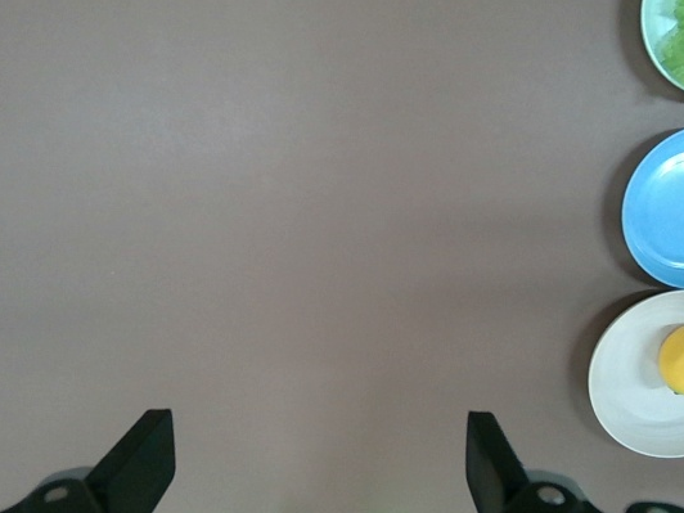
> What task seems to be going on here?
Possibly sorting or moving food between plates
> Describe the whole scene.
A plain grey-brown surface fills most of the view, with two dark gripper fingers at the bottom edge. Along the right side, partly cut off, are a pale dish holding something green, a blue plate, and a white plate with a yellow object on it.
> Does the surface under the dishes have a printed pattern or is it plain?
It is plain, with no printed pattern, just soft variations from the light.
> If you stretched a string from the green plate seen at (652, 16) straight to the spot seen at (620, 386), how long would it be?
The distance is about 45.5 cm.
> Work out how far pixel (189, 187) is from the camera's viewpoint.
The camera is 62.2 cm from pixel (189, 187).
